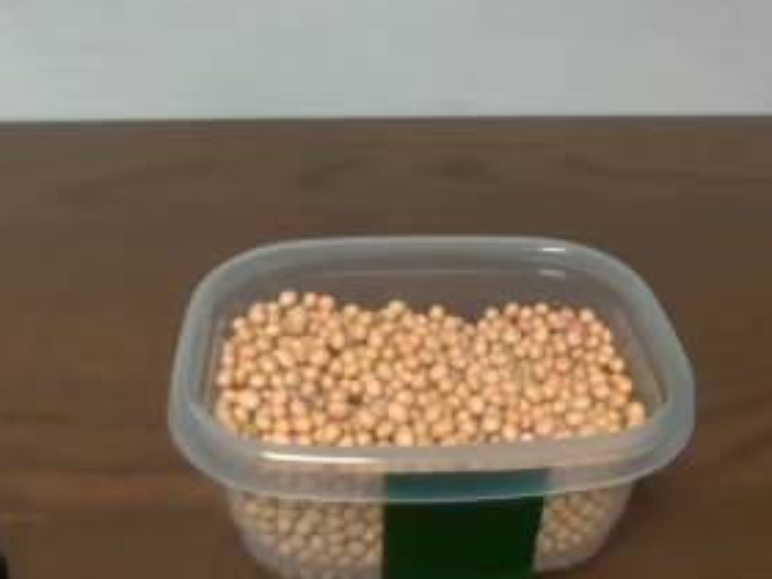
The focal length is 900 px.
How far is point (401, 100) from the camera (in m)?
0.603
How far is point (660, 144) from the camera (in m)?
0.596
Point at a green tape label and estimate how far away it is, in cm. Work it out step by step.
Position in the image: (461, 544)
Edges: (384, 536), (536, 536)
Span in pixels = 536 - 384 = 152 px
True span ≈ 4.5 cm
Distance from the camera = focal length * true span / span in pixels = 900 * 4.5 / 152 = 26.6 cm
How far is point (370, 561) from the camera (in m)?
0.276
